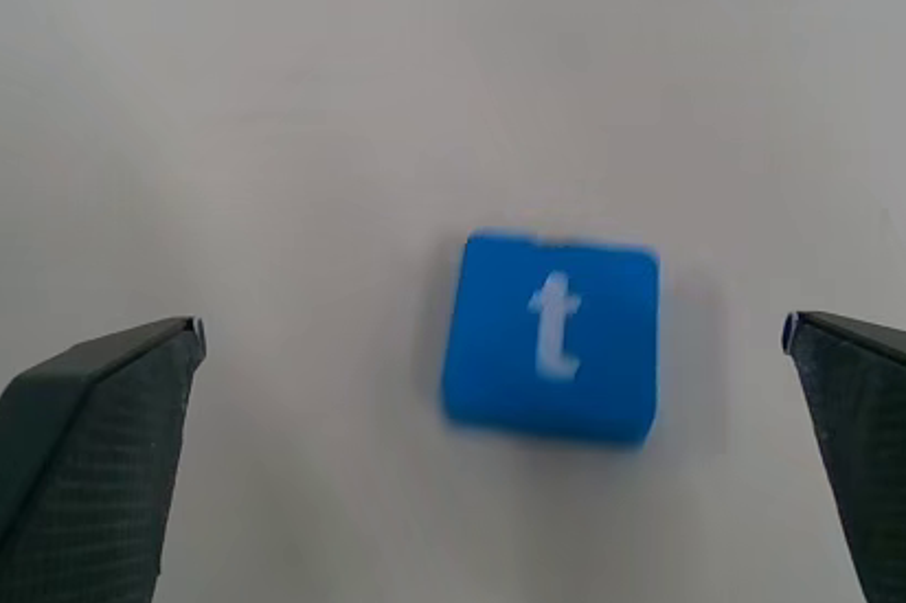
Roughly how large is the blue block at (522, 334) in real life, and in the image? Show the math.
True size ~ 3.2 cm
Edges: (450, 327), (656, 349)
Size in pixels = sqrt((656 - 450)**2 + (349 - 327)**2) = 207 px
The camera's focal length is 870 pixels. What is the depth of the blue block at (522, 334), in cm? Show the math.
Distance from the camera = focal length * true size / size in pixels = 870 * 3.2 / 207 = 13.4 cm
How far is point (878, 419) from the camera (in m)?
0.083
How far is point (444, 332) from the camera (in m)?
0.148
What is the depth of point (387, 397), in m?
0.142
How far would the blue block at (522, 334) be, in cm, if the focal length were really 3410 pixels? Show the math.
Distance from the camera = focal length * true size / size in pixels = 3410 * 3.2 / 207 = 52.7 cm
